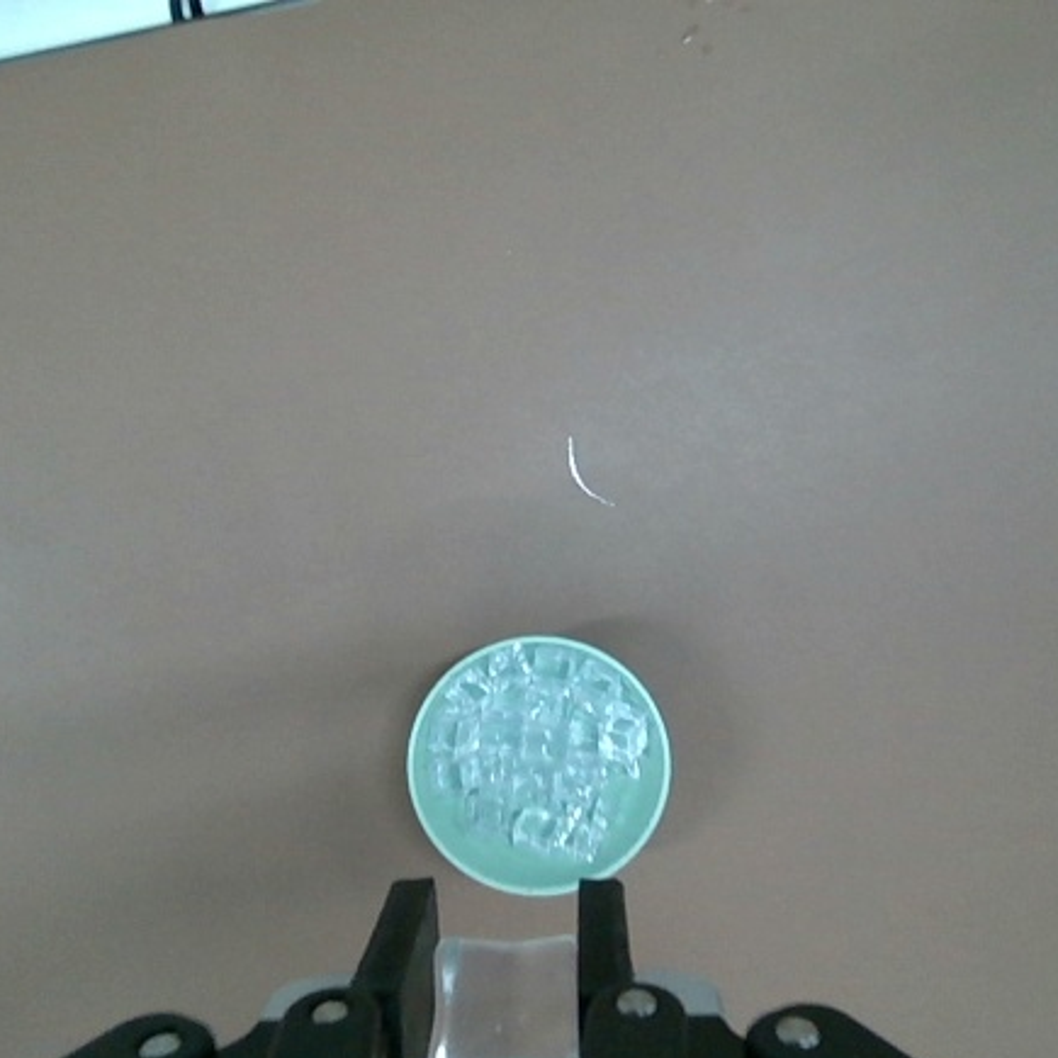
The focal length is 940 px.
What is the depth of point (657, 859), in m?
0.534
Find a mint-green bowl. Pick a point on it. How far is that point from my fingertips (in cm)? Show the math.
Where the fingertips would meet: pixel (505, 930), depth ≈ 16.4 cm
Mint-green bowl: pixel (509, 869), depth ≈ 49.3 cm
Forward = object depth − fingertip depth = 49.3 − 16.4 = 32.9 cm
Right of the fingertips ≈ -2.0 cm
Down from the fingertips ≈ 8.8 cm
Distance = √(forward² + right² + down²) = √(32.9² + (-2.0)² + 8.8²) = 34.1 cm
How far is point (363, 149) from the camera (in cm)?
51.4
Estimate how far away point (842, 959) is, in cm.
53.7
